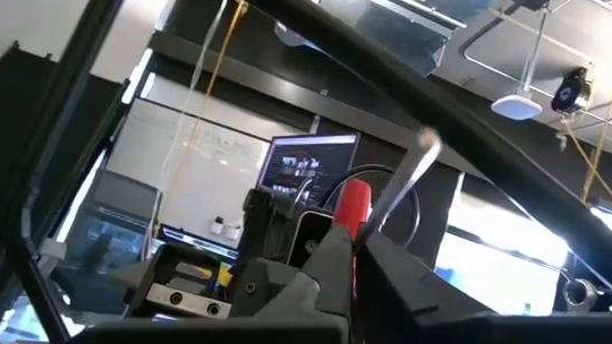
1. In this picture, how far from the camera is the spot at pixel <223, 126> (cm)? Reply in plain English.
About 306 cm.
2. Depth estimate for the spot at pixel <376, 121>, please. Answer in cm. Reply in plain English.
Approximately 348 cm.
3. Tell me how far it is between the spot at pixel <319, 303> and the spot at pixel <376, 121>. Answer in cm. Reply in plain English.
Roughly 352 cm in a straight line.
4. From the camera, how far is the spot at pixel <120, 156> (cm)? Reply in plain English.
Around 282 cm.
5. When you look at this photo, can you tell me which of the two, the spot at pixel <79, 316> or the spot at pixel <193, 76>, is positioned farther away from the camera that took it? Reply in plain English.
It's the spot at pixel <193, 76>.
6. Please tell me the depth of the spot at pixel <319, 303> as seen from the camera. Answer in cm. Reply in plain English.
6 cm, roughly.
